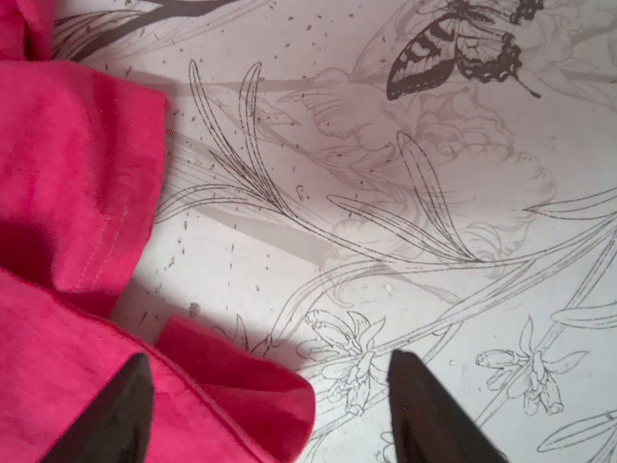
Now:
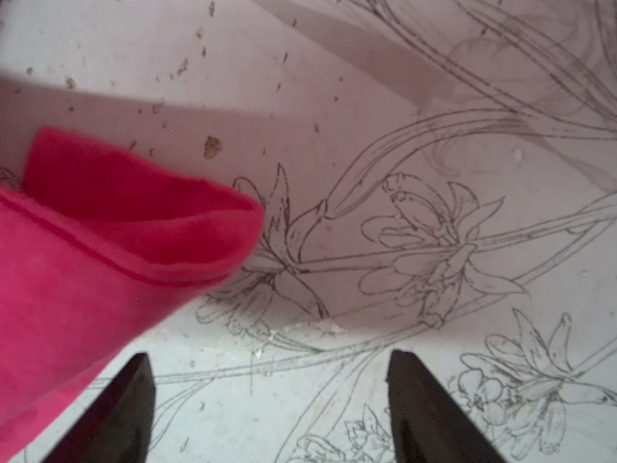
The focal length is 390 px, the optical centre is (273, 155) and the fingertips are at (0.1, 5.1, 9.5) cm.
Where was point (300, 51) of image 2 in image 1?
[241, 242]
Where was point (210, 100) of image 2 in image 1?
[189, 280]
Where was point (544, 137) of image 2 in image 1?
[402, 274]
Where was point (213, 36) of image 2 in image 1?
[187, 241]
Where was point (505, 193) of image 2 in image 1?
[386, 314]
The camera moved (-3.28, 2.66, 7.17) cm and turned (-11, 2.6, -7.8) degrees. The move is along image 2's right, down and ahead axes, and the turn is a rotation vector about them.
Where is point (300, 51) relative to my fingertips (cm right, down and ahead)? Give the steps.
In image 1: (241, 242)
Lens distortion: small, but non-square pixels can throw off triangulation
Estimated depth ≈ 10.8 cm
Right of the camera ≈ 0.7 cm
Down from the camera ≈ -2.7 cm
From the fingertips = (right, down, depth) - fingertips = (0.7, -2.7, 10.8) - (0.1, 5.1, 9.5) = (0.6, -7.8, 1.3) cm
Would the fingertips close on that exact spot? no
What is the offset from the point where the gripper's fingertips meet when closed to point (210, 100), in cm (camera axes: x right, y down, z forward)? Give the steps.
In image 1: (189, 280)
Lens distortion: small, but non-square pixels can throw off triangulation
Estimated depth ≈ 11.0 cm
Right of the camera ≈ -1.8 cm
Down from the camera ≈ -1.4 cm
From the fingertips = (right, down, depth) - fingertips = (-1.8, -1.4, 11.0) - (0.1, 5.1, 9.5) = (-1.9, -6.5, 1.5) cm
Would the fingertips close on that exact spot? no
